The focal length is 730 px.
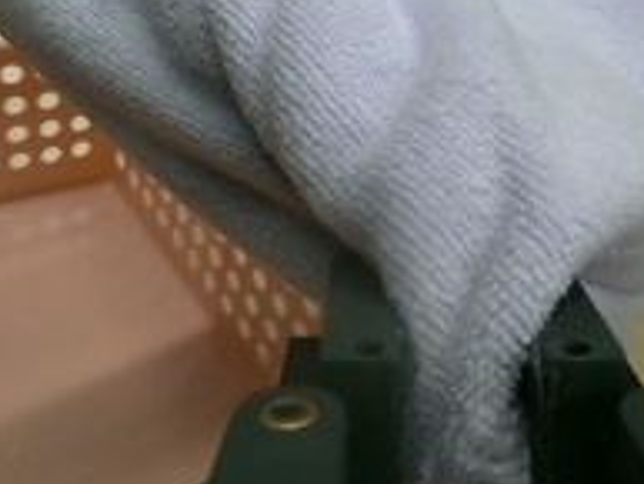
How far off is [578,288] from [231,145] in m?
0.05

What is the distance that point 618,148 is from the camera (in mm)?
96

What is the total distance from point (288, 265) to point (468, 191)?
3.8cm

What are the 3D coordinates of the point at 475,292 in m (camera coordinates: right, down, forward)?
(0.019, 0.006, 0.088)

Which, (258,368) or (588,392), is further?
(258,368)

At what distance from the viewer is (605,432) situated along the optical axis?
76mm

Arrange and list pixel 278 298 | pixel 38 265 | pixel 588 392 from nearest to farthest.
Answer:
pixel 588 392 → pixel 278 298 → pixel 38 265

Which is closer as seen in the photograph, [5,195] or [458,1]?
[458,1]

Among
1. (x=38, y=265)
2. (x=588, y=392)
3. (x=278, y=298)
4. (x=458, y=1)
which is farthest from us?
(x=38, y=265)

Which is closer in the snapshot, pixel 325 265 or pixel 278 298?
pixel 325 265

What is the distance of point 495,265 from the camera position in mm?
87

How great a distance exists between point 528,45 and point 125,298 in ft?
0.88

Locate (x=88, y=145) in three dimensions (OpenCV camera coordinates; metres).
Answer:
(-0.119, -0.049, 0.381)

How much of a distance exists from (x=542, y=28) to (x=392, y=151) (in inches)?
2.12

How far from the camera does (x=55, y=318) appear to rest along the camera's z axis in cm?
33.0

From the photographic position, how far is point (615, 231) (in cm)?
9.2

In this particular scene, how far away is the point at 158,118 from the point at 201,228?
0.23 meters

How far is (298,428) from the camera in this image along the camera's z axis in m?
0.07

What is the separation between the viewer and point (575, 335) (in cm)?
8.1

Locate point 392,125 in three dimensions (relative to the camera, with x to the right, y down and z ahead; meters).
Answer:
(0.009, -0.015, 0.093)

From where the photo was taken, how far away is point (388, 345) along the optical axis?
3.19 inches

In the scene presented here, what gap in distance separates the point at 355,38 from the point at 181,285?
277 millimetres

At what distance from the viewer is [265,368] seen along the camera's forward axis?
1.069 ft
